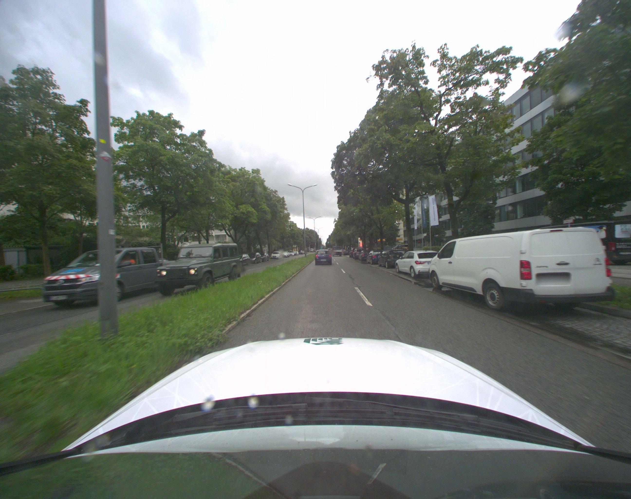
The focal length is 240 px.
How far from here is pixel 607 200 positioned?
17528mm

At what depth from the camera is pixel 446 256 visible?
320 inches

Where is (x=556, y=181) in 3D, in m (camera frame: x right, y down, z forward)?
(18.10, -5.03, 18.08)

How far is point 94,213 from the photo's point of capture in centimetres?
1135

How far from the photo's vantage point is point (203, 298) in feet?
18.0

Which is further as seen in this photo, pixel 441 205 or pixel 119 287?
pixel 441 205

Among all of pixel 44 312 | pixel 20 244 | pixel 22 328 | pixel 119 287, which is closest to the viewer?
pixel 22 328

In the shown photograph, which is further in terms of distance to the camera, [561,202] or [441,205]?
[441,205]

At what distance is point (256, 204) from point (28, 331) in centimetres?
3406

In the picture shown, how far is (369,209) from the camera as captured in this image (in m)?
30.9

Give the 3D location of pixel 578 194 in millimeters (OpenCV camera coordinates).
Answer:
(18974, -3853, 17347)

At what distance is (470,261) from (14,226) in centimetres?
2953

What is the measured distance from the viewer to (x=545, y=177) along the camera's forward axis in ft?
67.1

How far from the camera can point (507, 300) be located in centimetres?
562

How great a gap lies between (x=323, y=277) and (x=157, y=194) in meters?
13.0

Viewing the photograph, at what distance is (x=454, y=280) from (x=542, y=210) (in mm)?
20638

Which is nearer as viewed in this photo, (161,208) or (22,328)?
(22,328)

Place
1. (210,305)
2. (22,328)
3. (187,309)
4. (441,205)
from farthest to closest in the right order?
(441,205), (22,328), (210,305), (187,309)

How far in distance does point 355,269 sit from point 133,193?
655 inches

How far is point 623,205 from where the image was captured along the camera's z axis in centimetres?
1705

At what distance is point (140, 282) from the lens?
9.25m

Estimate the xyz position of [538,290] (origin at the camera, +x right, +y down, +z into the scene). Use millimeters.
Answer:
(4638, 888, 5011)

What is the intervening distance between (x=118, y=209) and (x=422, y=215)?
4300cm
